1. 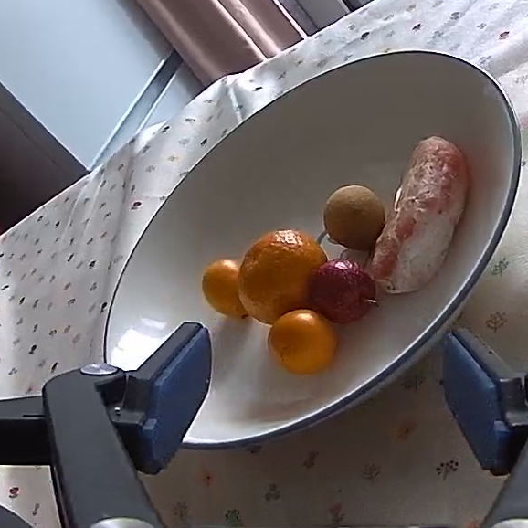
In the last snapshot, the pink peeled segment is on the right.
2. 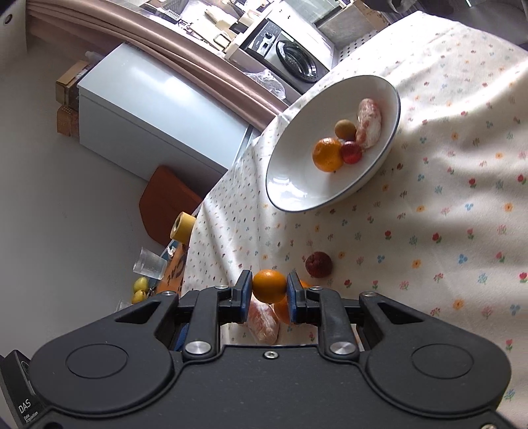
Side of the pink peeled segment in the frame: right.
